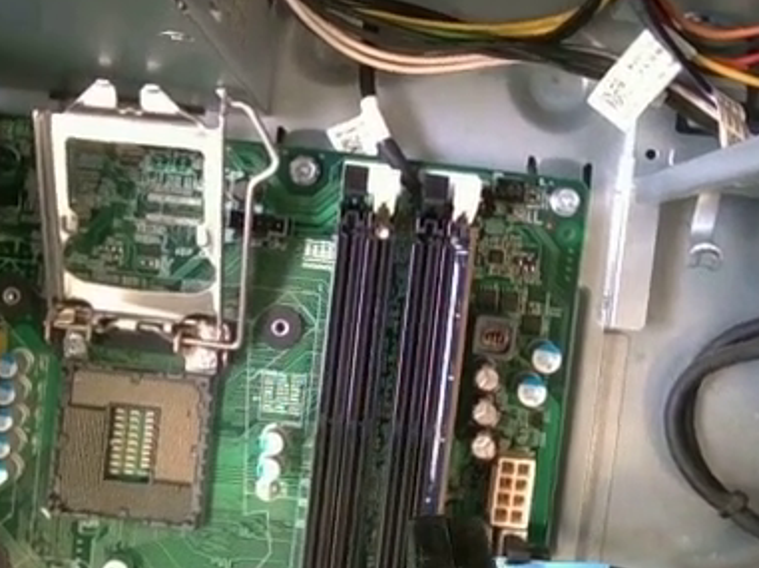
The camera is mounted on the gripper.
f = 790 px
If the robot turns its camera a little to the right, does the chip socket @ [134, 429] move toward the middle of the view?
Answer:
No
If a marble started at the chip socket and rolled straight toward the left edge of the photo, would it cross the photo's centre line?
Answer:
No
Does the part of the motherboard @ [116, 373] fall inside the left half of the frame?
Answer:
Yes
